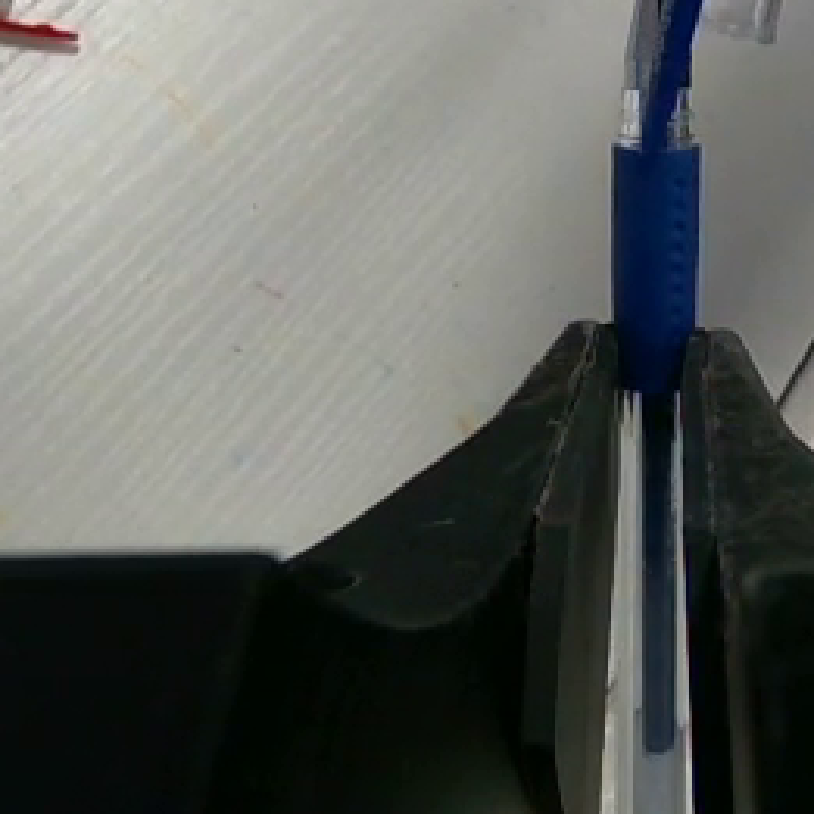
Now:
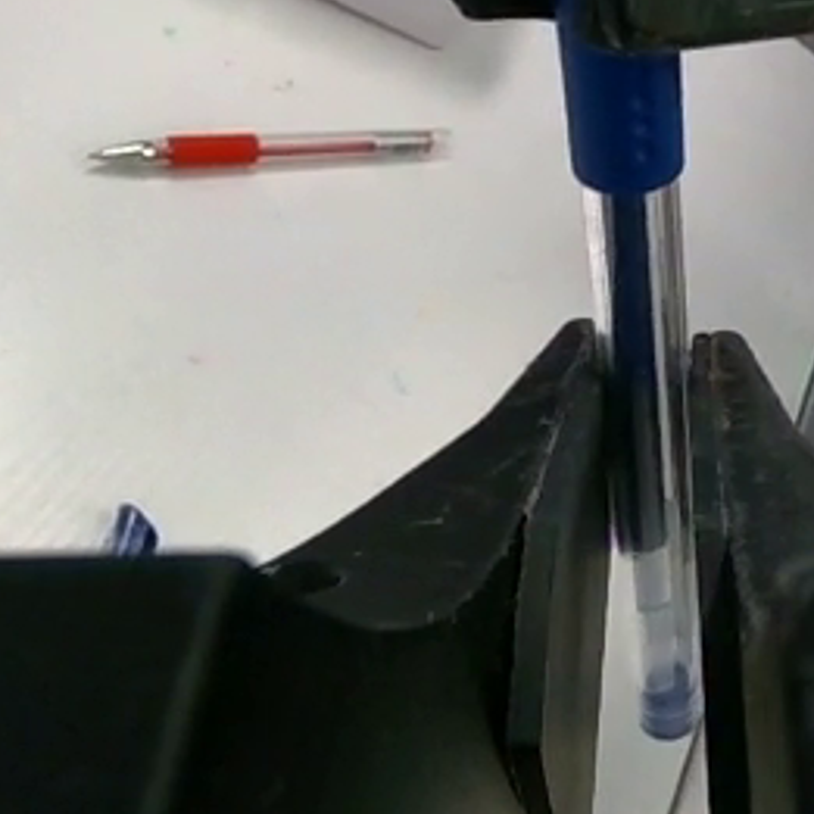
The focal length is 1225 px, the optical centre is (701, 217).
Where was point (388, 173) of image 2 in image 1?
out of view
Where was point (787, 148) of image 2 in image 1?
out of view
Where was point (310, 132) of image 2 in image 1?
out of view
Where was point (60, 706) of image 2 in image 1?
on the gripper
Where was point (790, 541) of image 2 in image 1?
on the gripper
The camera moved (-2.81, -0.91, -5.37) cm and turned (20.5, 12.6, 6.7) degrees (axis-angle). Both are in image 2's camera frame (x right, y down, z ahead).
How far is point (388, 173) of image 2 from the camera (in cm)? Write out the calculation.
In image 1: out of view, so can't triangulate
Estimated depth ≈ 45.0 cm
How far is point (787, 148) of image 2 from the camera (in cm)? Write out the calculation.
In image 1: out of view, so can't triangulate
Estimated depth ≈ 62.8 cm
